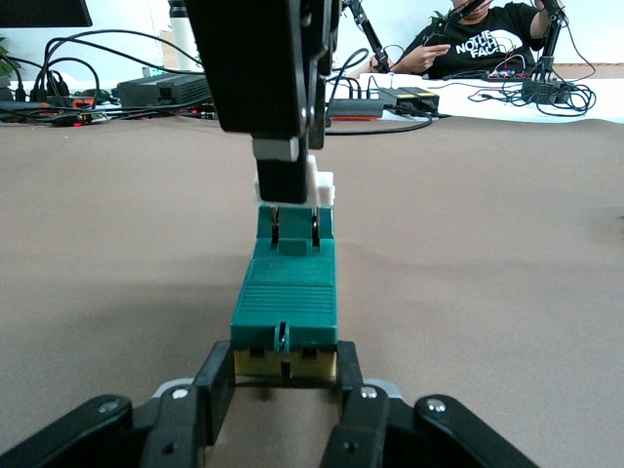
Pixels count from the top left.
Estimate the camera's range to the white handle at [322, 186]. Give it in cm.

~20 centimeters

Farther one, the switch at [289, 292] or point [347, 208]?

point [347, 208]

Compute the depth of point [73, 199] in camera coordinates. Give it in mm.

~341 millimeters

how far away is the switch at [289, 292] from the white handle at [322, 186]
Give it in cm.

~7 centimeters

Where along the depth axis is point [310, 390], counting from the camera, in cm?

~16 centimeters

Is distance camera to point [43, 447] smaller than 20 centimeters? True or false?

true

